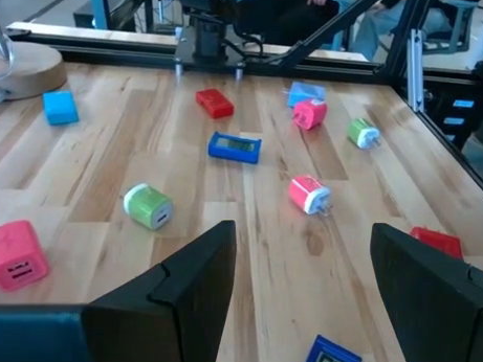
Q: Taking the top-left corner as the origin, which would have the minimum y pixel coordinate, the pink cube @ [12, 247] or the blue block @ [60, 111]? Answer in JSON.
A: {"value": "the blue block"}
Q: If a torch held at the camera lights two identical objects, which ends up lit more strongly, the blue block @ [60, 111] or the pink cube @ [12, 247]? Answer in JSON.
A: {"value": "the pink cube"}
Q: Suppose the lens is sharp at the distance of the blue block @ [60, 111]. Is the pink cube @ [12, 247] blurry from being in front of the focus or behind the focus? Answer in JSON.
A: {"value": "in front of the focus"}
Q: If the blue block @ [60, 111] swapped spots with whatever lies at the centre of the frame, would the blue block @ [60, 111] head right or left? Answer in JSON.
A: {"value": "right"}
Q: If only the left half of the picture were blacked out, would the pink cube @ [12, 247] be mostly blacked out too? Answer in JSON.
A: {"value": "yes"}
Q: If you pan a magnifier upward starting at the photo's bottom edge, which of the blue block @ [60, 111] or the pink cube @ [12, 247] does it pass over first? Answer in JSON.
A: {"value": "the pink cube"}
